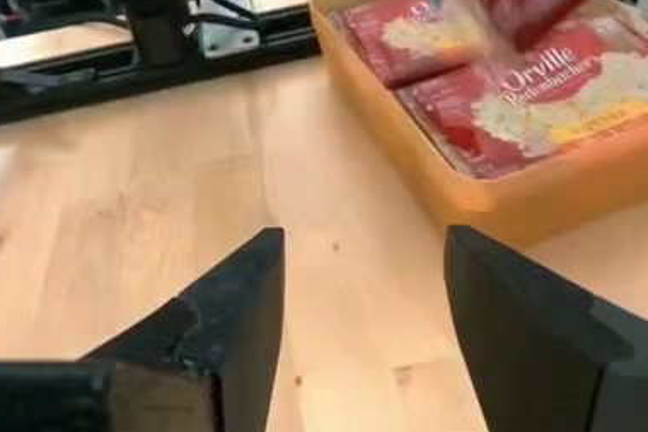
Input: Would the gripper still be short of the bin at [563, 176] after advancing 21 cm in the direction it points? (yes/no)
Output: No
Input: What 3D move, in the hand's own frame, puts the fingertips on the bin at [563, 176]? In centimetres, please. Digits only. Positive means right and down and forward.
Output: (11.4, 5.0, 15.3)
